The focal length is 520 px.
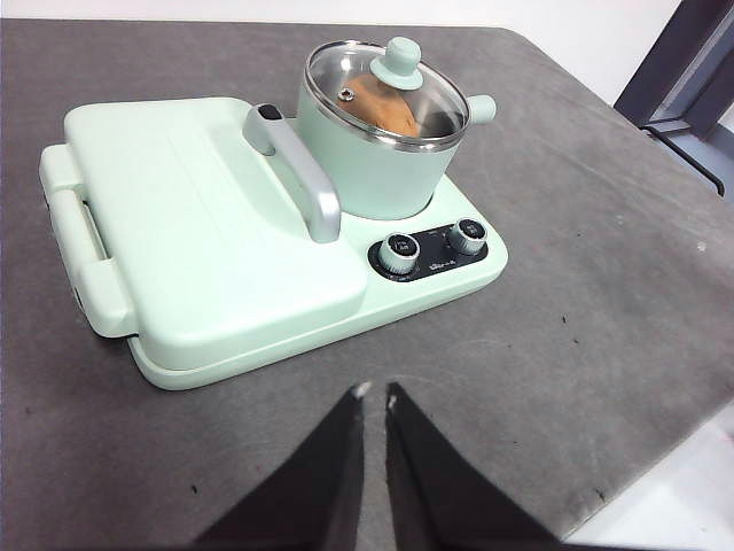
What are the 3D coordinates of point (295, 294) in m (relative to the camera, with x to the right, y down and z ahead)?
(-0.056, 0.013, 0.362)

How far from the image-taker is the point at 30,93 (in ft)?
1.802

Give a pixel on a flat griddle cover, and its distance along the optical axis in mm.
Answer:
(194, 218), 382 mm

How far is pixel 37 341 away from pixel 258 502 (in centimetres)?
38.1

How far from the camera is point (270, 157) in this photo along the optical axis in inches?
17.65

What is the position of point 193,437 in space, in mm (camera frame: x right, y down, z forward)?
(-128, 114, 367)

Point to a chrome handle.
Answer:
(299, 173)

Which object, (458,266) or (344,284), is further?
(458,266)

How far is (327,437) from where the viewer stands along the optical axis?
0.095 metres

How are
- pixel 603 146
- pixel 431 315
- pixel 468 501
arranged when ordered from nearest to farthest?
pixel 468 501
pixel 431 315
pixel 603 146

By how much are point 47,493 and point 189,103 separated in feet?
1.075

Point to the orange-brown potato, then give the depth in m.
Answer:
[383, 108], 0.464 m

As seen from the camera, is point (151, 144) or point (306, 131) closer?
point (151, 144)

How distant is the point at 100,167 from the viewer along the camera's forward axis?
0.391 metres

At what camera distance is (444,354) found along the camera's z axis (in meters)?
0.480

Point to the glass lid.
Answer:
(345, 77)

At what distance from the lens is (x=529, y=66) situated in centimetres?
100.1

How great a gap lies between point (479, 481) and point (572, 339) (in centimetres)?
50.0

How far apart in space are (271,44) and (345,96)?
36.1 cm

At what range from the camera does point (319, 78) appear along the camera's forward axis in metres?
0.472

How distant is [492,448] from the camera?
0.430m

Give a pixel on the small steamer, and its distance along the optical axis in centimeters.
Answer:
(374, 167), 44.2 centimeters
